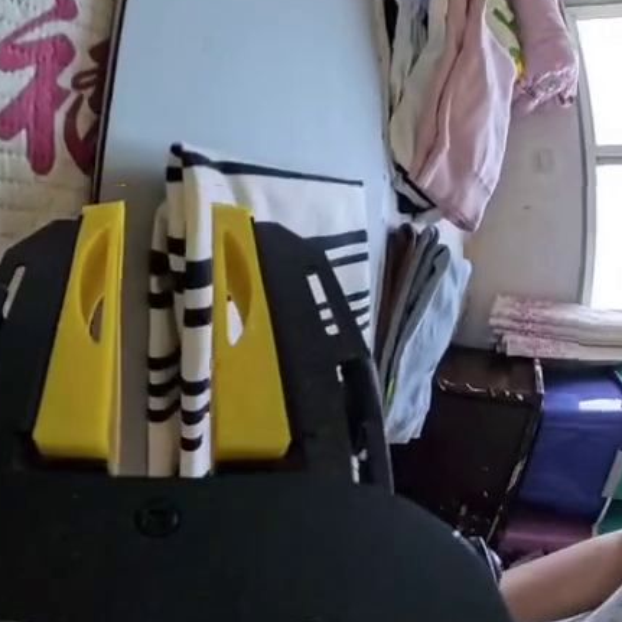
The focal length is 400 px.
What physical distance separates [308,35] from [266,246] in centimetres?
33.7

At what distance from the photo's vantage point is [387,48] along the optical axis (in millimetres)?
556

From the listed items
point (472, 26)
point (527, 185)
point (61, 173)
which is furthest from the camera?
point (527, 185)

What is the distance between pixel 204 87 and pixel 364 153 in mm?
290

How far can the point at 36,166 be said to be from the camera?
0.534ft

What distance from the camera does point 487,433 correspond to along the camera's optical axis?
127.6 cm

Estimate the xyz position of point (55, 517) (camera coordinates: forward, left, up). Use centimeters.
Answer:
(4.7, 3.2, -3.2)

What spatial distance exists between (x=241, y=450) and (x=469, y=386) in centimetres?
138.7

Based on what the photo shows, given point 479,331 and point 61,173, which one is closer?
point 61,173

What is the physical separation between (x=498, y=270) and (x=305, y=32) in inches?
69.00

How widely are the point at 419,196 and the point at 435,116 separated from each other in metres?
0.129

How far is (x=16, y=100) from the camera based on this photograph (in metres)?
0.143

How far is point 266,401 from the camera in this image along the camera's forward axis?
76 mm

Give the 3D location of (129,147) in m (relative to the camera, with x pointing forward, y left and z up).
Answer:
(0.184, 0.093, 0.084)

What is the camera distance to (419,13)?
580 mm

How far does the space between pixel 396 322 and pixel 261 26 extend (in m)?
0.432

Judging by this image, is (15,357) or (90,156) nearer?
(15,357)

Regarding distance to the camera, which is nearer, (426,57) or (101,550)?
(101,550)

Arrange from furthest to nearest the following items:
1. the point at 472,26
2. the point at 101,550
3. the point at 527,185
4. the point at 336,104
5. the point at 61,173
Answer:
the point at 527,185, the point at 472,26, the point at 336,104, the point at 61,173, the point at 101,550

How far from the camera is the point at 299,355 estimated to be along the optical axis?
85 millimetres

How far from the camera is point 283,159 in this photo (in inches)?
12.48

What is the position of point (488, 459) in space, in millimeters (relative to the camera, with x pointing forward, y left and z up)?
(1283, -592, -491)

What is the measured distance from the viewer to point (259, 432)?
0.072 metres
